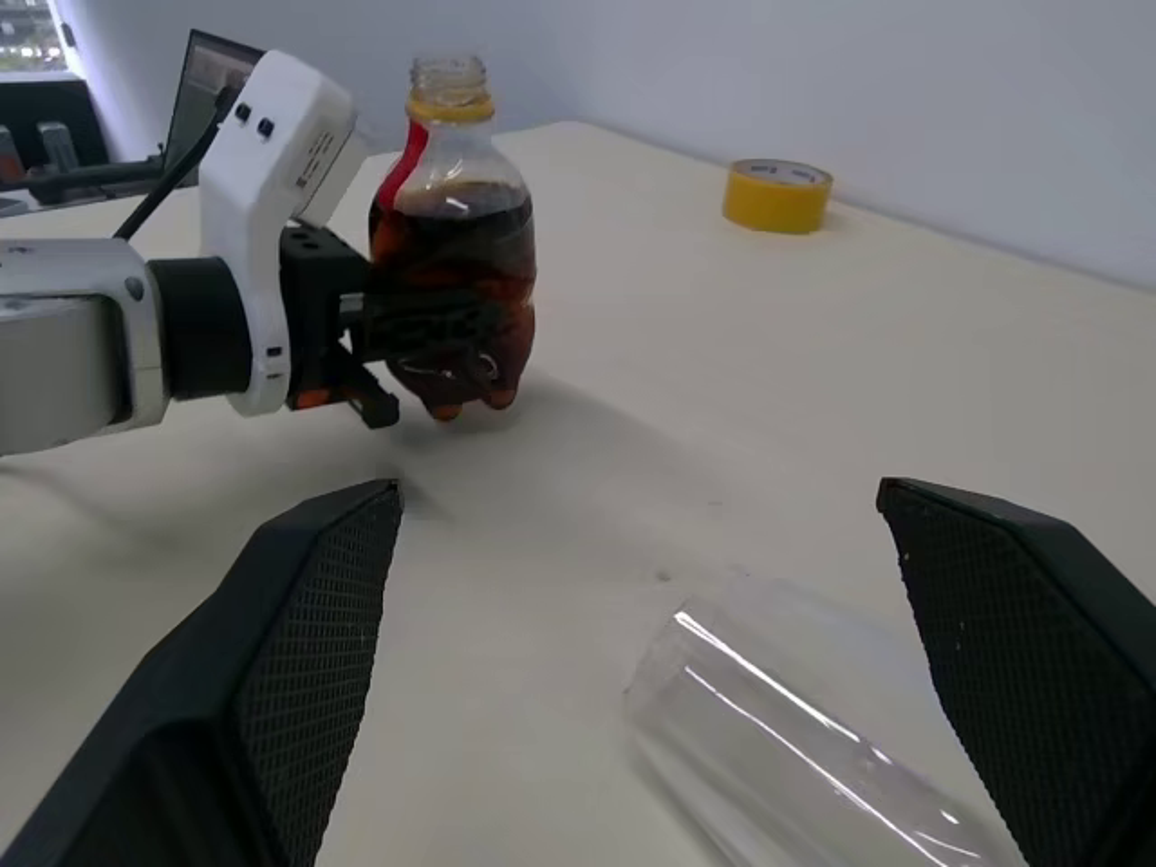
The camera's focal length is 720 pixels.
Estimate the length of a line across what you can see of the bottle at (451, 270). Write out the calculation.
Physical span ~ 15.1 cm
Opposite edges: (447, 420), (457, 57)
Span in pixels = sqrt((457 - 447)**2 + (420 - 57)**2) = 363 px
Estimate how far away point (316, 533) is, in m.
0.075
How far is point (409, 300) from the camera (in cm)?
27.5
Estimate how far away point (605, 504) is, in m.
0.297
